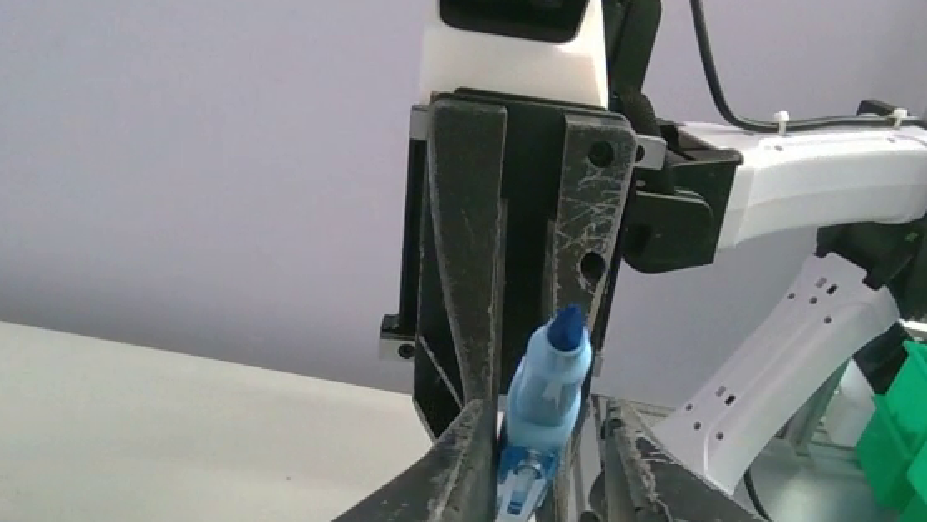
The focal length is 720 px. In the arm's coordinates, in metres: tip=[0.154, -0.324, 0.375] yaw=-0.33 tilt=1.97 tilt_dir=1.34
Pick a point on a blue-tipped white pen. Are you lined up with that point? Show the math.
Blue-tipped white pen: at (542, 398)
Going straight down, the gripper lands at: (537, 464)
Offset right in the picture: about -0.006 m
Offset up in the picture: about -0.018 m (as if seen from straight overhead; perspective puts the point's pixel above the landing spot)
Picture right, in the arm's axes = (cos(yaw), sin(yaw)) = (cos(-0.33), sin(-0.33)) = (0.946, -0.324)
Picture up, in the arm's axes = (-sin(yaw), cos(yaw)) = (0.324, 0.946)
Move = offset right * picture right + offset up * picture up = -0.006 * (0.946, -0.324) + (-0.018) * (0.324, 0.946) = (-0.012, -0.015) m
New position = tip + move = (0.154, -0.324) + (-0.012, -0.015) = (0.142, -0.339) m
Length of the move = sqrt((-0.012)^2 + (-0.015)^2) = 0.019 m
Lined up (within 0.02 m)? 0.019 < 0.02, so yes
